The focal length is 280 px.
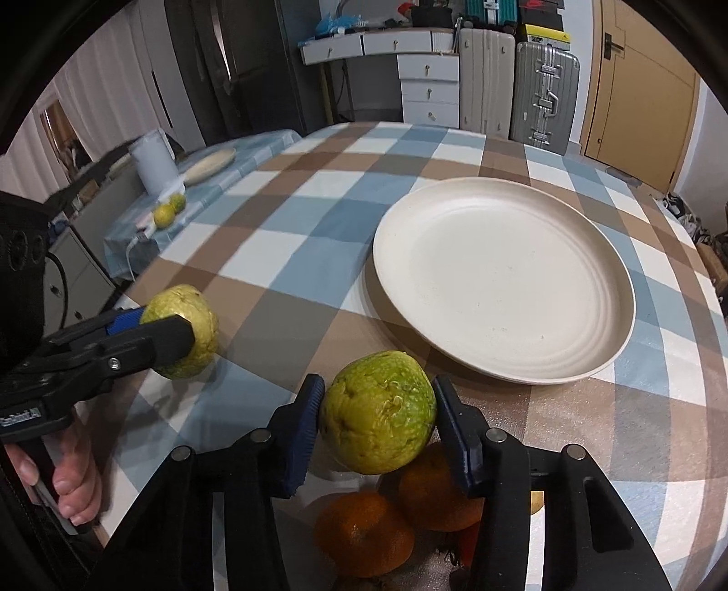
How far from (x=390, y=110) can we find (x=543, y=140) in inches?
47.87

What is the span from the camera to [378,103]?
1724 millimetres

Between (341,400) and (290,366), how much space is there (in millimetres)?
79

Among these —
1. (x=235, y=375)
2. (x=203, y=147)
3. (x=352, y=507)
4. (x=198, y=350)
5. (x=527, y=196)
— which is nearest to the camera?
(x=352, y=507)

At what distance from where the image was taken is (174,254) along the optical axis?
262mm

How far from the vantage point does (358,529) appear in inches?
3.28

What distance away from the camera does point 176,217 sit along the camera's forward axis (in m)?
0.51

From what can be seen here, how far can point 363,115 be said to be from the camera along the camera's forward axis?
1800 millimetres

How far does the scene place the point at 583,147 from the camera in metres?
1.37

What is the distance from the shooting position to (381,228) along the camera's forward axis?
0.19 metres

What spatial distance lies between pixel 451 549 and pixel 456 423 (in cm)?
6.8

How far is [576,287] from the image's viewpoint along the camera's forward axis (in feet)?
0.57

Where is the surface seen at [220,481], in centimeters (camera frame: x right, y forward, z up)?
(-4.6, 6.2, -4.9)

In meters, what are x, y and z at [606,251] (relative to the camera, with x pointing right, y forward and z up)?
(0.190, 0.170, 0.053)

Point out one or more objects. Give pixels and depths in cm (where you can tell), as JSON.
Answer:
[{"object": "low side table", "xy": [240, 148]}, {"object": "empty cream plate", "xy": [501, 282], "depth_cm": 18.5}, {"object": "white kettle", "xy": [153, 162]}]

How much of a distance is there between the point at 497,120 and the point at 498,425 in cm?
168.9

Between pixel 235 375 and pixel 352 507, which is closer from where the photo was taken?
pixel 352 507
